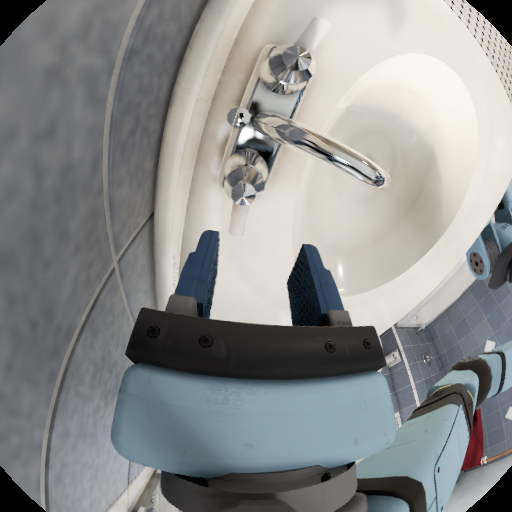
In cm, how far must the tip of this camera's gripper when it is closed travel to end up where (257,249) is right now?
14.1

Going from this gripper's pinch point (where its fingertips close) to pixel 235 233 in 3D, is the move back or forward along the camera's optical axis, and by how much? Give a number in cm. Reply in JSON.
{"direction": "forward", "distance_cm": 3.7}

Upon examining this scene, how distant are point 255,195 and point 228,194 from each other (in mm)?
26

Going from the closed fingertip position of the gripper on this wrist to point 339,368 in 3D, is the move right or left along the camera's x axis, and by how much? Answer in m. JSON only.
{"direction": "right", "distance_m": 0.028}

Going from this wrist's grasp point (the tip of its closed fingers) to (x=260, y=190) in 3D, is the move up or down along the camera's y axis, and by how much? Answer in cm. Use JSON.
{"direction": "up", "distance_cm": 5.3}

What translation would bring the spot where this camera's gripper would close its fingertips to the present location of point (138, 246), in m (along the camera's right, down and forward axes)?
(-0.099, -0.010, 0.016)

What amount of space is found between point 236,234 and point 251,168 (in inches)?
2.24

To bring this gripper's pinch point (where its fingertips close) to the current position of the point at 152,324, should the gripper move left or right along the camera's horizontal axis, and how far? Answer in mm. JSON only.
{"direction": "left", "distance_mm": 35}

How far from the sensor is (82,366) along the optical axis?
7.0 cm

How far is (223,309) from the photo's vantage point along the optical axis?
0.36 m

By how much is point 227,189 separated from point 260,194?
1.03 inches

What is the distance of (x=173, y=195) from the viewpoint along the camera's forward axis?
15.1 centimetres

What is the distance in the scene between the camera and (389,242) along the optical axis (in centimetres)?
34.1

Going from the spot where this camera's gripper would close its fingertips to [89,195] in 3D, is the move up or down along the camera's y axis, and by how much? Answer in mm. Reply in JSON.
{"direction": "up", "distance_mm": 29}

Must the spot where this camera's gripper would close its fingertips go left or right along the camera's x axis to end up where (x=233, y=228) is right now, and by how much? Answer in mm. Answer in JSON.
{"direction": "left", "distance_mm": 20}

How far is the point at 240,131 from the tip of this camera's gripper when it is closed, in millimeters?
118

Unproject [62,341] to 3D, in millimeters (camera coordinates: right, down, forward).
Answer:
(-89, 39, 54)

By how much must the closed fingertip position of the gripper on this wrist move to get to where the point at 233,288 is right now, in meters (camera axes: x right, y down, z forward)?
(-0.037, 0.050, 0.186)

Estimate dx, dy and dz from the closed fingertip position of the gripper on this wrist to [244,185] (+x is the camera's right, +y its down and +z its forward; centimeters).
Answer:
(-0.9, -5.1, 0.0)

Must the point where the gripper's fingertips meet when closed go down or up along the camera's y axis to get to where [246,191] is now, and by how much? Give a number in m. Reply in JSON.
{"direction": "up", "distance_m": 0.047}
